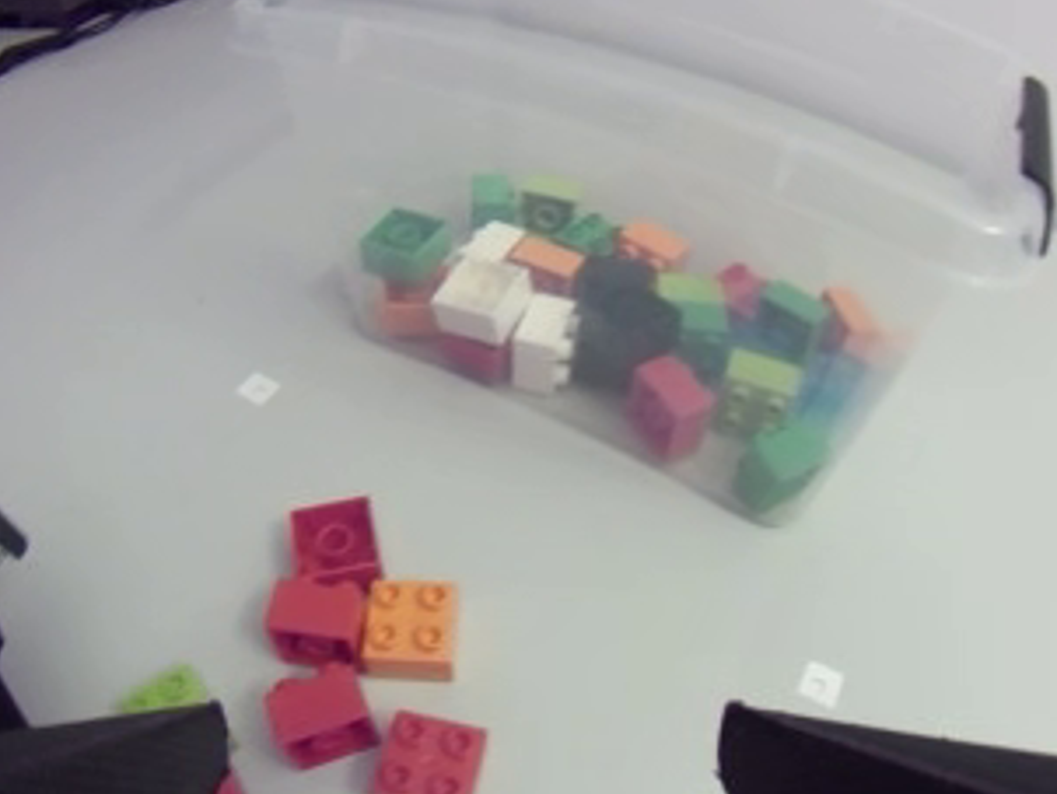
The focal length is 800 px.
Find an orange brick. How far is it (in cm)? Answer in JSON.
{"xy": [411, 645], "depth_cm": 27.3}
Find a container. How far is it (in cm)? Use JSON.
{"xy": [589, 99], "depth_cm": 19.3}
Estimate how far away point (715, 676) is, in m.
0.284
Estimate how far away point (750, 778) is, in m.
0.092
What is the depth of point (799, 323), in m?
0.227
